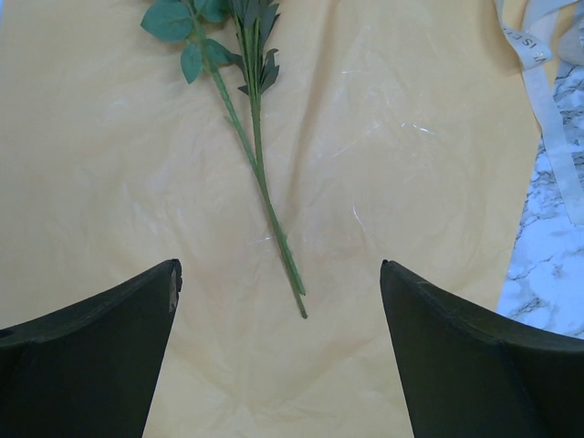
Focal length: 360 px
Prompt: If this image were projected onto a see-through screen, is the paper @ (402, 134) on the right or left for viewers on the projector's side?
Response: right

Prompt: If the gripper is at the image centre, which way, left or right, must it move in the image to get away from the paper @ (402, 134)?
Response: left

